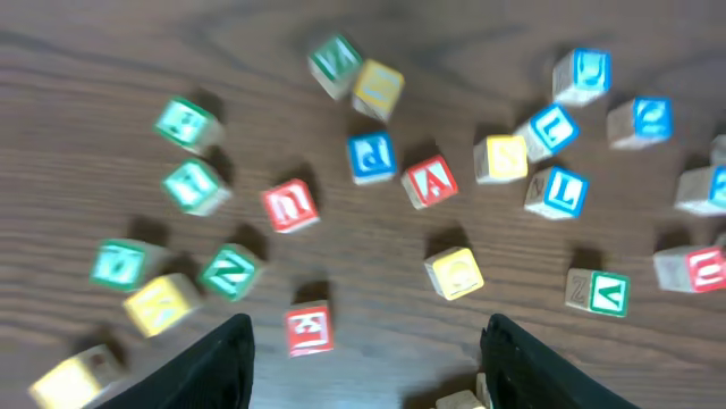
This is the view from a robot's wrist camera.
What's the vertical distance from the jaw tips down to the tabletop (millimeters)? To bring its tips level with the tabletop, the hand must descend 195 millimeters.
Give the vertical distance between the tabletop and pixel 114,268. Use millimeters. Measured up from the tabletop, pixel 114,268 is at 30 millimeters.
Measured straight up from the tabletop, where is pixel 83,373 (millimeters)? Measured up from the tabletop, pixel 83,373 is at 30 millimeters.
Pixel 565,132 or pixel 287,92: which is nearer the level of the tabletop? Of pixel 565,132 and pixel 287,92, pixel 287,92 is lower.
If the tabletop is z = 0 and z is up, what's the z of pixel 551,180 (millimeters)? Pixel 551,180 is 30 millimeters above the tabletop.
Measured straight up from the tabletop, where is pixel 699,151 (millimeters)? Pixel 699,151 is 0 millimeters above the tabletop.
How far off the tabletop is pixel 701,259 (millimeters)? Pixel 701,259 is 30 millimeters above the tabletop.
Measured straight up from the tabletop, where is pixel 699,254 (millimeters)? Pixel 699,254 is 30 millimeters above the tabletop.
